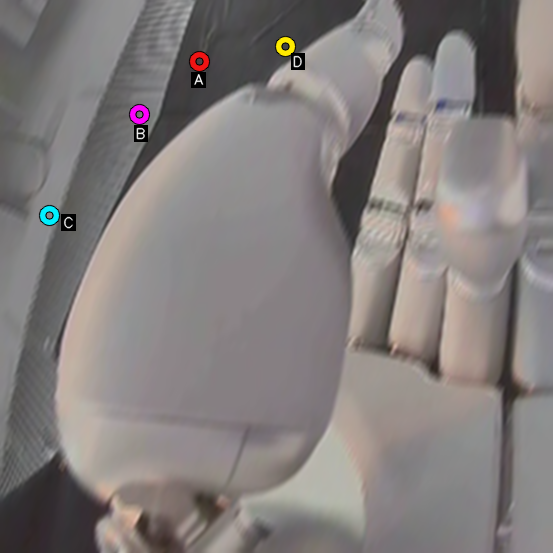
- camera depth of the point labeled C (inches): 49.0
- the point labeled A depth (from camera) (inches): 40.9
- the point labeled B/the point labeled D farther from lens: point labeled B
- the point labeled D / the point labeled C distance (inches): 42.8
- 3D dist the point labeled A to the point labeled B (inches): 11.2
